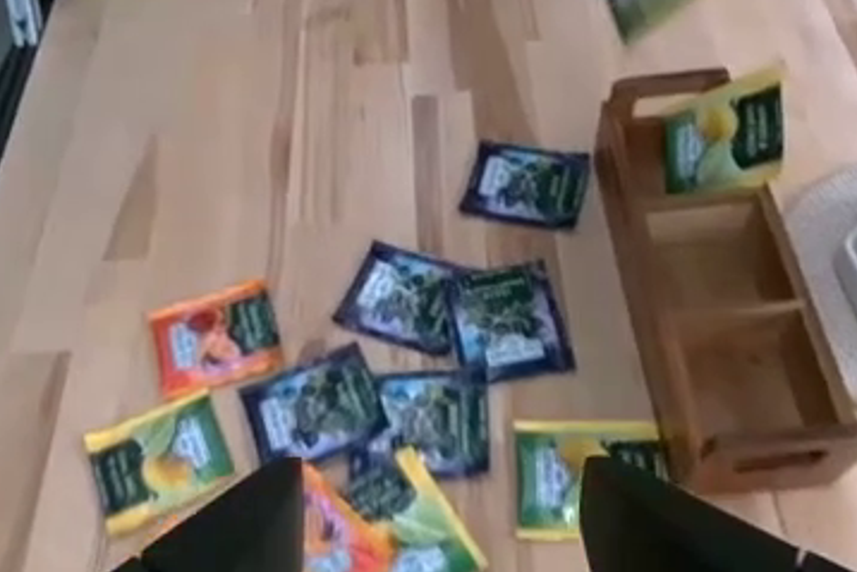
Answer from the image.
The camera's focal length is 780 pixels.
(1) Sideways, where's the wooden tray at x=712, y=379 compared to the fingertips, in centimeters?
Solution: 16.5 centimeters to the right
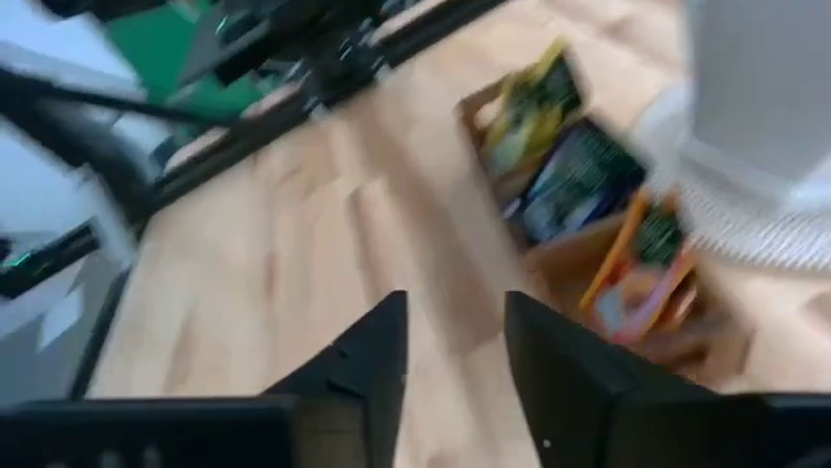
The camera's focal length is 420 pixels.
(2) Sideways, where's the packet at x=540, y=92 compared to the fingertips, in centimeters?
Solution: 7.1 centimeters to the right
